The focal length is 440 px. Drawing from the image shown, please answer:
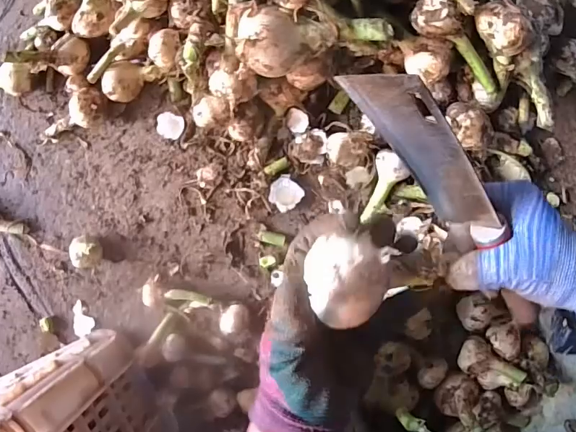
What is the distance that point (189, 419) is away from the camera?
0.530 meters

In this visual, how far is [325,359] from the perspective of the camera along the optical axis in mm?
263

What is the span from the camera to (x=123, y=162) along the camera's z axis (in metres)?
0.526

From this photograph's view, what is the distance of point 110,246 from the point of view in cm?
53.7

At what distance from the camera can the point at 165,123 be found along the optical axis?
1.667 feet

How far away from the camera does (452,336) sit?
48.5 cm

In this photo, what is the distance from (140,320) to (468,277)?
1.403 ft

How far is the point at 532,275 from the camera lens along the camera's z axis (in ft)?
0.782

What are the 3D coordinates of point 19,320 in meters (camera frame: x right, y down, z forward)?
(-0.396, 0.137, 0.551)

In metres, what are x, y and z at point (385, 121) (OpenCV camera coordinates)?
(0.053, -0.052, 0.234)

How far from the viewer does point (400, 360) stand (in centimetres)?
46.1

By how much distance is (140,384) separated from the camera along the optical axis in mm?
516

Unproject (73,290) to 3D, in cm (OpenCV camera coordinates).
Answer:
(-29.2, 9.2, 54.7)
